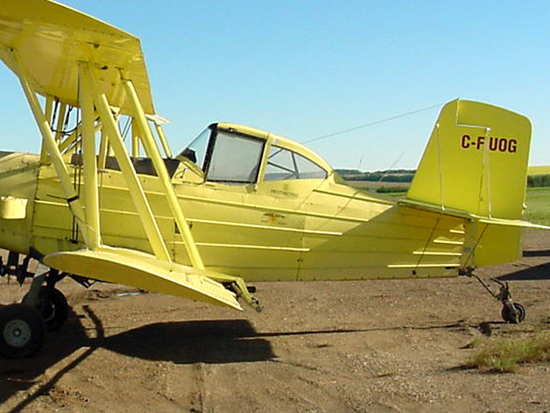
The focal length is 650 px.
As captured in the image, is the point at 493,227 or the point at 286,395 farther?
the point at 493,227

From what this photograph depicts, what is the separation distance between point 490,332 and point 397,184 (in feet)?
7.04

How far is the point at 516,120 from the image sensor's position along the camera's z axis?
855 centimetres

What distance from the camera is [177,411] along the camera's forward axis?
5432 mm

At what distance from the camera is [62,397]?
225 inches

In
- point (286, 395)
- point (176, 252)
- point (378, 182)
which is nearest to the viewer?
point (286, 395)

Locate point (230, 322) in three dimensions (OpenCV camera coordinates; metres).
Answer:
(-0.63, 1.64, 9.23)

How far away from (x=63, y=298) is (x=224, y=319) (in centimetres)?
230

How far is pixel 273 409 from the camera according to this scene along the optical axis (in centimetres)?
551

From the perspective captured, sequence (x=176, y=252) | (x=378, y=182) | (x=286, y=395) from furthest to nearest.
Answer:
(x=378, y=182)
(x=176, y=252)
(x=286, y=395)

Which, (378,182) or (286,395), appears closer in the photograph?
(286,395)

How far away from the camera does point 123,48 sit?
6.45 m

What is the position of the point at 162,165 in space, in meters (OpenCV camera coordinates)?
(-1.18, -0.43, 6.74)

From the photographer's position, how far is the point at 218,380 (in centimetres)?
637

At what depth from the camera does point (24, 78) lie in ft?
21.5

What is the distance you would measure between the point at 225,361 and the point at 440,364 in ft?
7.39

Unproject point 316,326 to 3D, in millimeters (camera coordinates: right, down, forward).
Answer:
(550, 1610, 8840)

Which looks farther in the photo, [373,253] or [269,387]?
[373,253]

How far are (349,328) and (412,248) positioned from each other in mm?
1354

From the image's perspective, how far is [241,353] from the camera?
292 inches

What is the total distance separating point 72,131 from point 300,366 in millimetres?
3961

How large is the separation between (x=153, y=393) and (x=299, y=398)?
1.34 meters

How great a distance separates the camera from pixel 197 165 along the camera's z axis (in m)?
7.87
